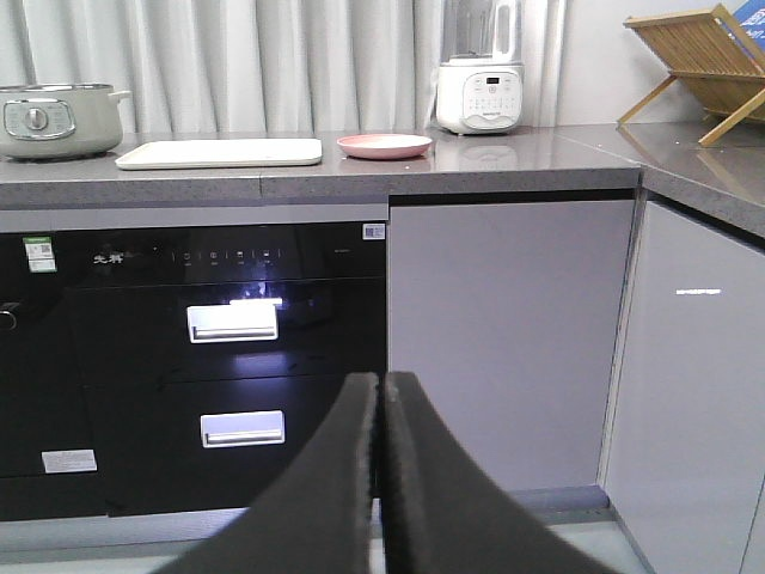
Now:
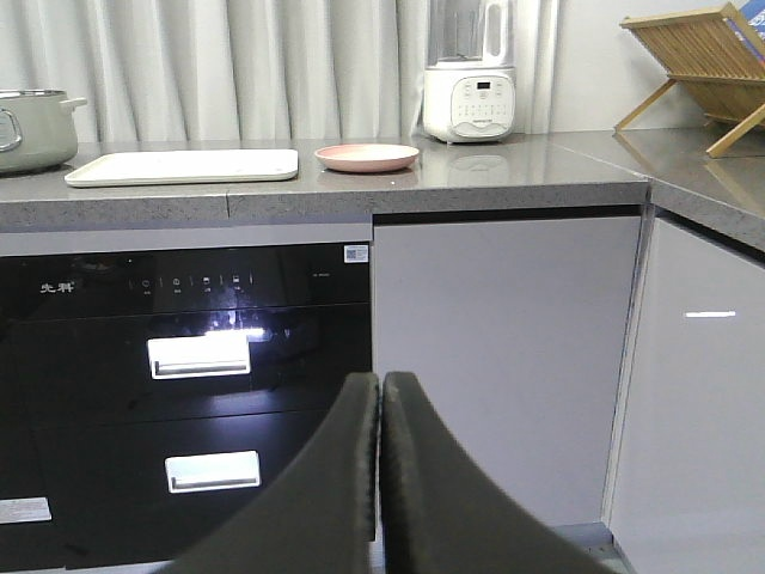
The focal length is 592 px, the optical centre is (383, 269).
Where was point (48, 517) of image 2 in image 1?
[94, 467]
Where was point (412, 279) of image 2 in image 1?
[424, 255]
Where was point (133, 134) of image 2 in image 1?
[168, 126]
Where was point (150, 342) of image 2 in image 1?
[189, 309]
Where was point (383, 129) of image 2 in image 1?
[398, 121]
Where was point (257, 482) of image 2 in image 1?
[282, 439]
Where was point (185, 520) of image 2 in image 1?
[217, 474]
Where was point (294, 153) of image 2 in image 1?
[318, 142]
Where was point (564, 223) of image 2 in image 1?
[563, 205]
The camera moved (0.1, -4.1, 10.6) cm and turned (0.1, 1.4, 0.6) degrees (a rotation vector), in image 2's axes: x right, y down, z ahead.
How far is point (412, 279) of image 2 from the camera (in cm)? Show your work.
Same point in image 1: (424, 255)
Lens distortion: small
Corrected for the turn = (424, 255) rotated by (-0.1, -1.4, -0.6) degrees = (409, 256)
Disparity in y = 256 - 279 = -23 px
Pixels from centre = 256 - 269 = -13 px
Depth = (focal length * move down - pixels from centre * move ahead) / disparity = (592 * (-4.1) - (-13) * 10.6) / (-23) = (-2427.2 - (-137.8)) / (-23) = -2289.4 / (-23) = 99.5 cm
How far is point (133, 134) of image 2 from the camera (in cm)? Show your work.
Same point in image 1: (168, 126)
Lens distortion: small
Corrected for the turn = (168, 126) rotated by (-0.1, -1.4, -0.6) degrees = (150, 128)
Disparity in x = 150 - 133 = 17 px
Pixels from centre = 150 - 383 = -233 px
Depth = (focal length * move right - pixels from centre * move ahead) / disparity = (592 * 0.1 - (-233) * 10.6) / 17 = (59.2 - (-2469.8)) / 17 = 2529 / 17 = 148.8 cm
